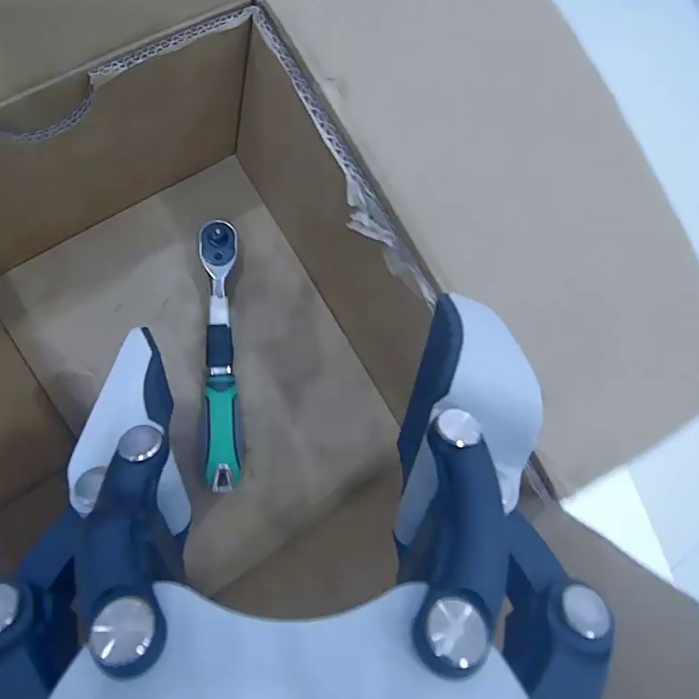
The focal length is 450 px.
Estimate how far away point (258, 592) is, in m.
0.297
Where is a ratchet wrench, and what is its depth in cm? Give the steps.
Position in the image: (216, 363)
Opposite edges: (218, 219), (223, 493)
Apparent size = √((223 − 218)² + (493 − 219)²) = 274 px
Actual size ≈ 19.9 cm
Distance = focal length × actual size ÷ apparent size = 450 × 19.9 ÷ 274 = 32.7 cm
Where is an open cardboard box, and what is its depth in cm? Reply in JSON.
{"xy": [473, 95], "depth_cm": 21.5}
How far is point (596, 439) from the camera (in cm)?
21.7
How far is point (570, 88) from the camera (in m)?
0.213
